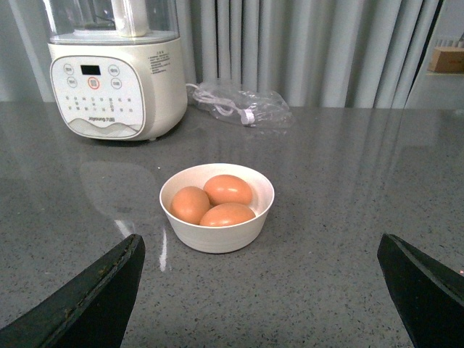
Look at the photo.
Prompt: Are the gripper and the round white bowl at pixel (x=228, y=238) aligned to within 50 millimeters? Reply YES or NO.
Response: NO

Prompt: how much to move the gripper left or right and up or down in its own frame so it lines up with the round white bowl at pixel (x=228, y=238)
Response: left by 13 millimeters, down by 115 millimeters

